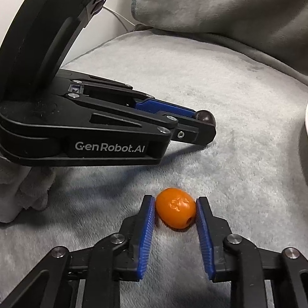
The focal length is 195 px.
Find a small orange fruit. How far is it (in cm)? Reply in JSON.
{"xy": [175, 208], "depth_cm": 11.6}
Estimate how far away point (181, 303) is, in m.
0.09
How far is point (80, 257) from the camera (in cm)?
6.8
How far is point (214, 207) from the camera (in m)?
0.13
